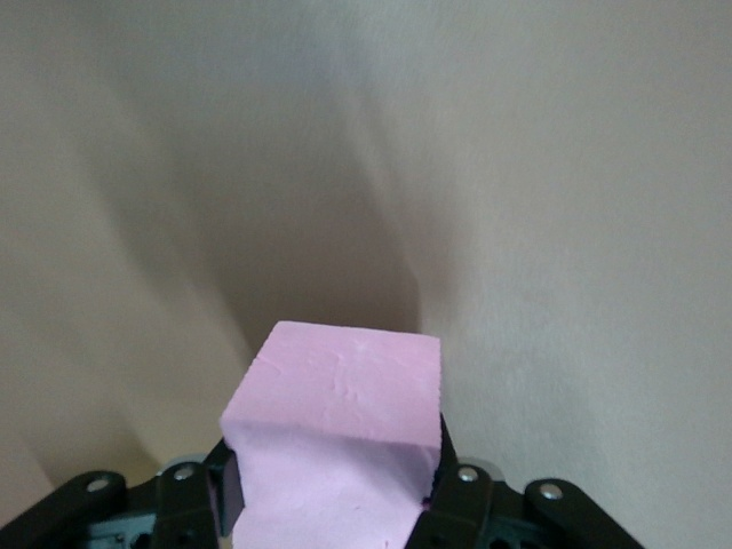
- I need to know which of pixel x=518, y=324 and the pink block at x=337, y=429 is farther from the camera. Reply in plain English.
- Between pixel x=518, y=324 and the pink block at x=337, y=429, the more distant from the lens is pixel x=518, y=324.
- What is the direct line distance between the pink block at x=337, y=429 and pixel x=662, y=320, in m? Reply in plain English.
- The 3D distance between the pink block at x=337, y=429 and pixel x=662, y=320 comes to 0.146m.
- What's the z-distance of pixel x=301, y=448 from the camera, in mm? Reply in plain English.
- Pixel x=301, y=448 lies at roughly 118mm from the camera.
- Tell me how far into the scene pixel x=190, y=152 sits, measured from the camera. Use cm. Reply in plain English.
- In this image, the depth of pixel x=190, y=152 is roughly 18.0cm.
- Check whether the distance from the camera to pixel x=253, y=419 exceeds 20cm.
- No
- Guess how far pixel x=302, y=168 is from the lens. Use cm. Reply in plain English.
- Looking through the camera, pixel x=302, y=168 is about 17.8cm away.
